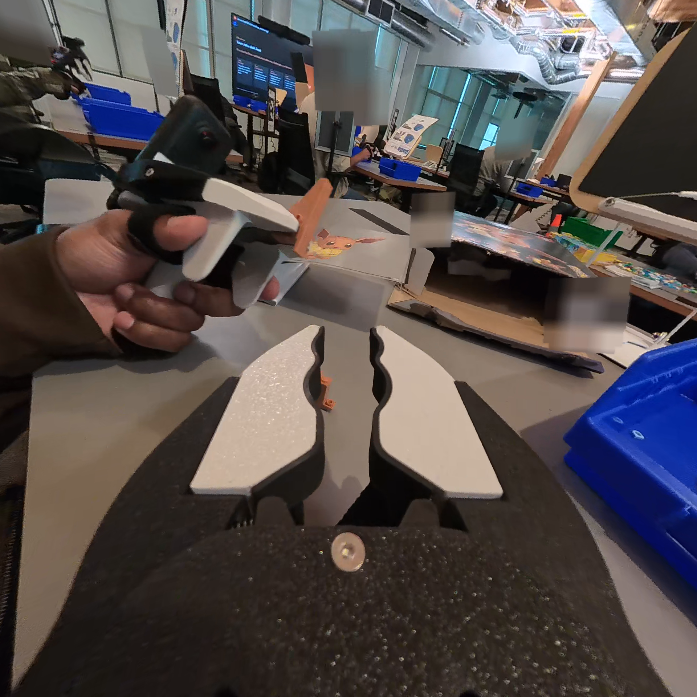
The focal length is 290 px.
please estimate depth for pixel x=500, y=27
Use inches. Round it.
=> ~192 in.
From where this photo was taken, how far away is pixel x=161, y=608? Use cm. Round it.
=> ~4 cm.
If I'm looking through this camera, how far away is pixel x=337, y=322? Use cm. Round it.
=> ~32 cm.
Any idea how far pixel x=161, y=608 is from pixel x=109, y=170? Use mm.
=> ~2135 mm.
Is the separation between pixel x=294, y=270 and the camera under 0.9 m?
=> Yes.
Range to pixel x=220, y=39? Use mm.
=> ~4745 mm.
